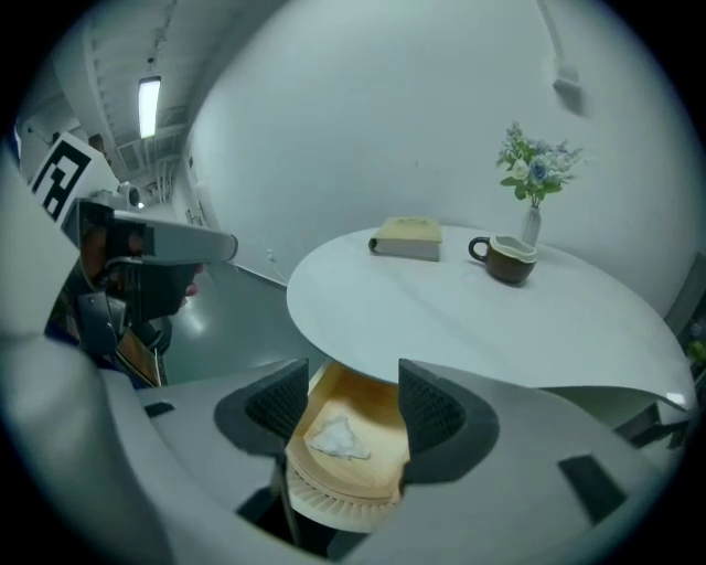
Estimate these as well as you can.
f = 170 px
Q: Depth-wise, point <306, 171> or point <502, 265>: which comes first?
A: That's point <502, 265>.
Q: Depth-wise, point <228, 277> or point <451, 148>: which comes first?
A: That's point <451, 148>.
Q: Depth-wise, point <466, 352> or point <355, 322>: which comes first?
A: That's point <466, 352>.
